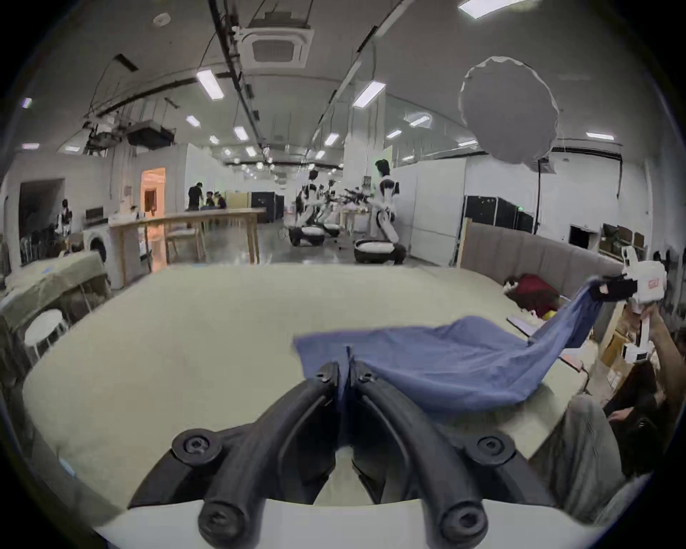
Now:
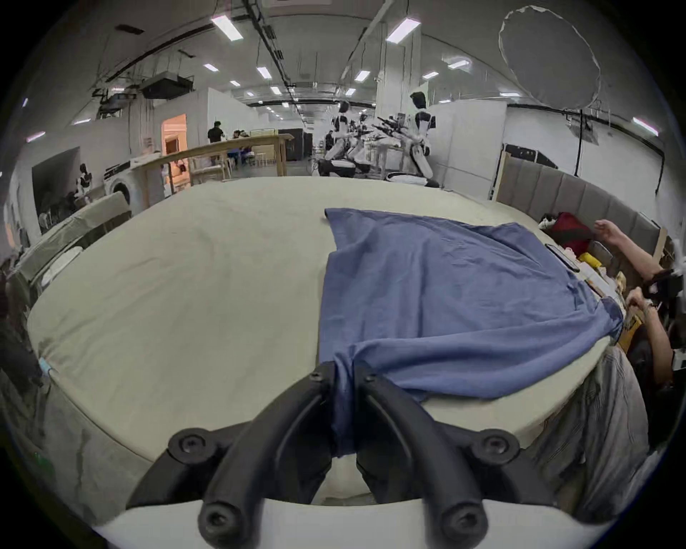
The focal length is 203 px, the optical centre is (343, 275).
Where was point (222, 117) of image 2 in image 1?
[200, 175]
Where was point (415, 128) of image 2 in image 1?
[380, 196]
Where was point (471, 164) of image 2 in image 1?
[435, 223]
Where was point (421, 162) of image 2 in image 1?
[387, 228]
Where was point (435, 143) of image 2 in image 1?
[400, 205]
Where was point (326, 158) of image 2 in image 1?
[296, 224]
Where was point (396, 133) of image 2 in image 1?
[362, 202]
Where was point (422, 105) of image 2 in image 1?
[387, 172]
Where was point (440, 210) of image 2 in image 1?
[402, 309]
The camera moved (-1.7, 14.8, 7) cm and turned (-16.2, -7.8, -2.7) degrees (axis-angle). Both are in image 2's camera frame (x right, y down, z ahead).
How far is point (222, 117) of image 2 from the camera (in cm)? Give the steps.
Match in image 1: (200, 175)
Lens distortion: too large to triangulate
Depth by eye ≈ 466.5 cm
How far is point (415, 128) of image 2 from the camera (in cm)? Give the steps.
Match in image 1: (380, 196)
Lens distortion: too large to triangulate
Depth by eye ≈ 201.7 cm
